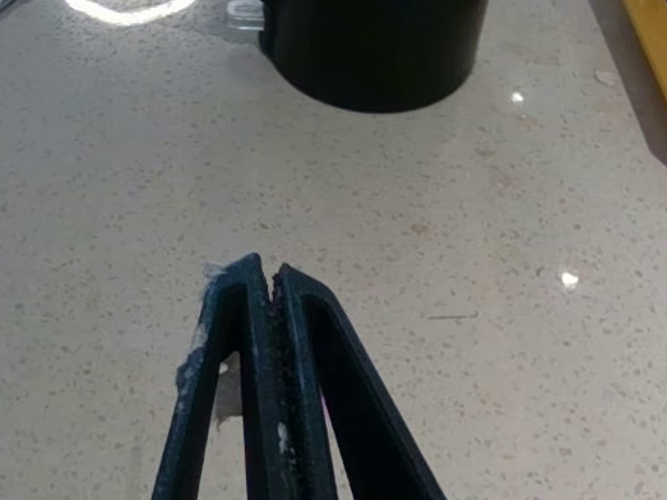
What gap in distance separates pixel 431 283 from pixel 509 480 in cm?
11.2

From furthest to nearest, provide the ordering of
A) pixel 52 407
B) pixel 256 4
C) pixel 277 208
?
pixel 256 4, pixel 277 208, pixel 52 407

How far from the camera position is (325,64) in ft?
1.679

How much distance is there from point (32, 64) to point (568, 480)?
1.293 feet

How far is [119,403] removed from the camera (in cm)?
37.4

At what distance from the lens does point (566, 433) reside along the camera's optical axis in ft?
1.310

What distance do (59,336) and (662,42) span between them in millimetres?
400

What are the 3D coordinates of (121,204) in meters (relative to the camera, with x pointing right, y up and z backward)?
(-0.118, 0.025, -0.454)

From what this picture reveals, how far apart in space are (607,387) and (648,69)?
0.829 ft

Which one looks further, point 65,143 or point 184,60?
point 184,60

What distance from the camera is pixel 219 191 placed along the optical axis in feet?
1.545

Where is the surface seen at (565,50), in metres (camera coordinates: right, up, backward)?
(0.146, 0.128, -0.588)

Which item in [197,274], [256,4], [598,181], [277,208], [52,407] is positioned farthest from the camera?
[256,4]

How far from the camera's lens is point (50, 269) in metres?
0.418

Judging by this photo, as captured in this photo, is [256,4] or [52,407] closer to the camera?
[52,407]

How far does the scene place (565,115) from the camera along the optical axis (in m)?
0.546

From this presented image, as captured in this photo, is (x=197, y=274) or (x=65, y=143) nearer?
(x=197, y=274)

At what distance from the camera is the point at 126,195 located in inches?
18.06

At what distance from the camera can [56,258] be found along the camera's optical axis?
1.389 feet

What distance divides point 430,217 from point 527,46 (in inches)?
6.83

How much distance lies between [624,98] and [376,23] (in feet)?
0.572

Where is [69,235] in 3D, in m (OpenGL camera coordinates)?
(-0.142, 0.009, -0.435)

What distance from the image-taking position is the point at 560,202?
0.496 meters
